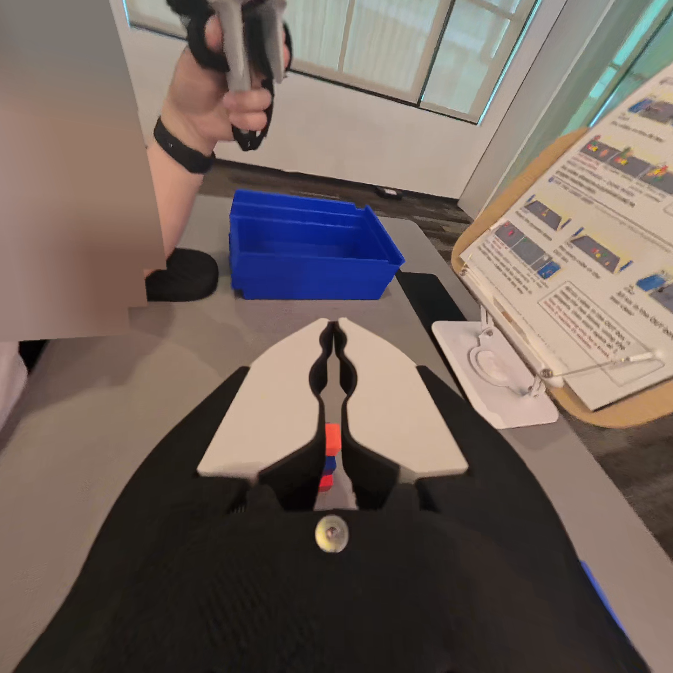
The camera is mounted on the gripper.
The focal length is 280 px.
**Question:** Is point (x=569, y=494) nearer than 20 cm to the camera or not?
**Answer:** No

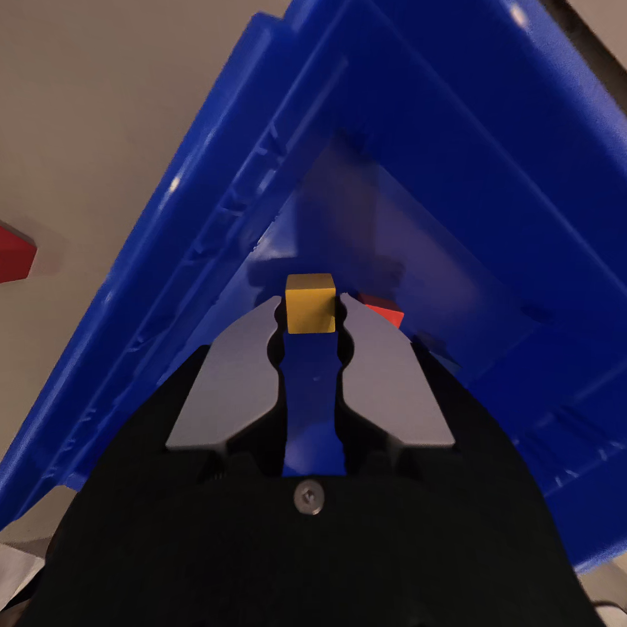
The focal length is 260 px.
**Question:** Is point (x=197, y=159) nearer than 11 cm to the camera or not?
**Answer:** Yes

